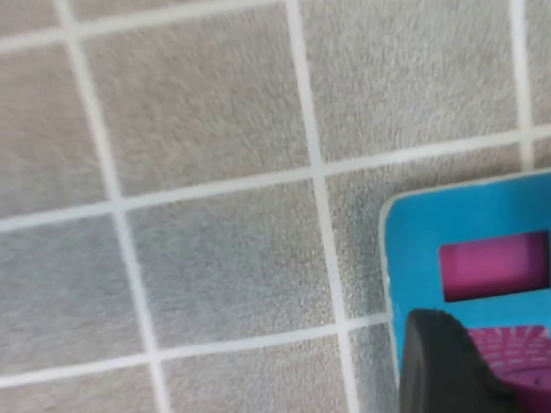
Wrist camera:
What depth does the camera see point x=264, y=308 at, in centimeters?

15.3 cm

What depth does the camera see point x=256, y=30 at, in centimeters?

14.1 cm

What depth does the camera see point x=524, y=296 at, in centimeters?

14.8 cm

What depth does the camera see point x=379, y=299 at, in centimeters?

15.3 cm

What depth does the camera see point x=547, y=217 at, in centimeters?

14.4 cm

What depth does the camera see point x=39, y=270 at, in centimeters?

15.2 cm

